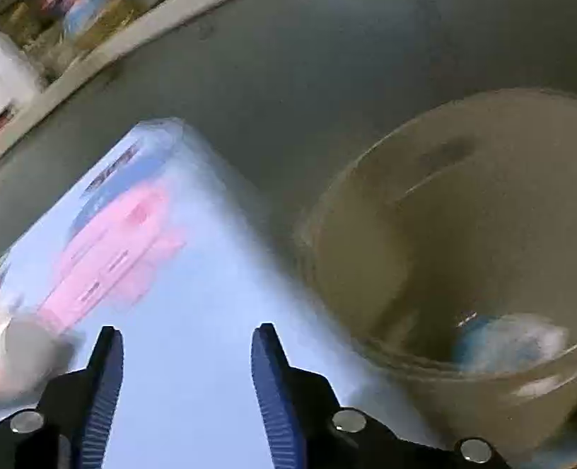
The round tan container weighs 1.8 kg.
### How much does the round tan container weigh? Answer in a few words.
1.8 kg

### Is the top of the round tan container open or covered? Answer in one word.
Open

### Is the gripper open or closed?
It is open.

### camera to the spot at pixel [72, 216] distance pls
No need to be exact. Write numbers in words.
forty-two centimetres

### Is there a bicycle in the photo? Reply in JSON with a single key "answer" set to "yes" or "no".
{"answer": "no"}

